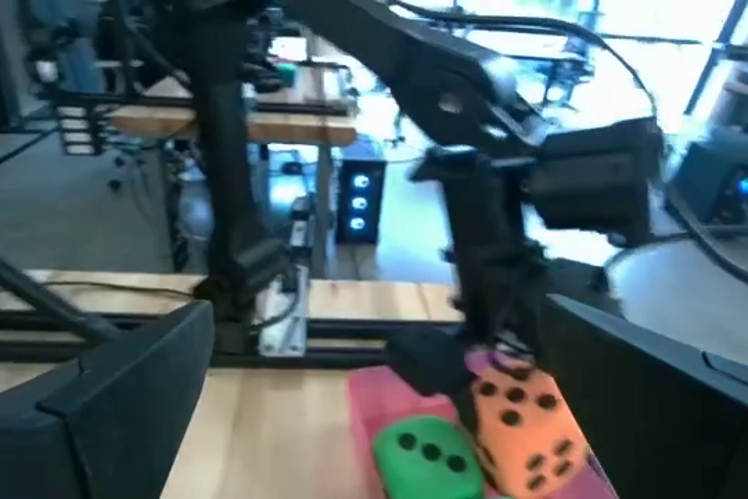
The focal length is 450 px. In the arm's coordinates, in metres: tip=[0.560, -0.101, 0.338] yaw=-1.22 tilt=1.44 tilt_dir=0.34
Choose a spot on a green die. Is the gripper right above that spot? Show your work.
Green die: pixel (424, 456)
Spot straight below the gripper: below the picture
Error right in the picture ≈ 0.066 m
Error up in the picture ≈ 0.158 m
Picture right, in the arm's axes = (cos(yaw), sin(yaw)) = (cos(-1.22), sin(-1.22)) = (0.344, -0.939)
Picture up, in the arm's axes = (-sin(yaw), cos(yaw)) = (0.939, 0.344)
Move = error right × picture right + error up × picture up = 0.066 × (0.344, -0.939) + 0.158 × (0.939, 0.344) = (0.171, -0.008) m
New position = tip + move = (0.560, -0.101) + (0.171, -0.008) = (0.731, -0.109) m
Distance to move = √(0.171² + (-0.008)²) = 0.171 m
Lined up (within 0.02 m)? 0.171 ≥ 0.02, so no
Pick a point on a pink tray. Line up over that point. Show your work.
Pink tray: pixel (384, 401)
Spot straight below the gripper: below the picture
Error right in the picture ≈ 0.042 m
Error up in the picture ≈ 0.246 m
Picture right, in the arm's axes = (cos(yaw), sin(yaw)) = (cos(-1.22), sin(-1.22)) = (0.344, -0.939)
Picture up, in the arm's axes = (-sin(yaw), cos(yaw)) = (0.939, 0.344)
Move = error right × picture right + error up × picture up = 0.042 × (0.344, -0.939) + 0.246 × (0.939, 0.344) = (0.245, 0.045) m
New position = tip + move = (0.560, -0.101) + (0.245, 0.045) = (0.805, -0.056) m
Distance to move = √(0.245² + 0.045²) = 0.249 m
Lined up before the move (within 0.02 m)? 0.249 ≥ 0.02, so no
